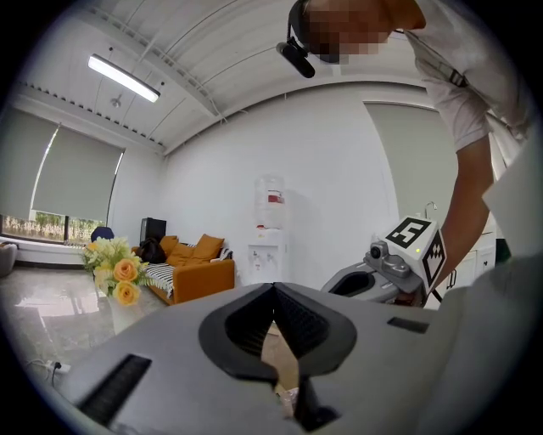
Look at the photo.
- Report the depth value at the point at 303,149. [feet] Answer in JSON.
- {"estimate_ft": 4.3}
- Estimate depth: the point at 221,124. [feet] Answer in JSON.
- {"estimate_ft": 6.7}
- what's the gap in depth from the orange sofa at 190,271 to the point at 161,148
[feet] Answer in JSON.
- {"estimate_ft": 5.6}
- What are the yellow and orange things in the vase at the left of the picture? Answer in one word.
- Flowers
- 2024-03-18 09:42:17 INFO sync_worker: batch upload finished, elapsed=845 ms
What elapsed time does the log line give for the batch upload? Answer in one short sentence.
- The batch upload took 845 ms.
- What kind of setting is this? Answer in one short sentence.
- It is a bright indoor room with white walls and a shiny floor.
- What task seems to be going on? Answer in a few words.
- Operating a hand-held gripper
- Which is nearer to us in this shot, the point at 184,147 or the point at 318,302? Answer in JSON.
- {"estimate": "point at 318,302"}
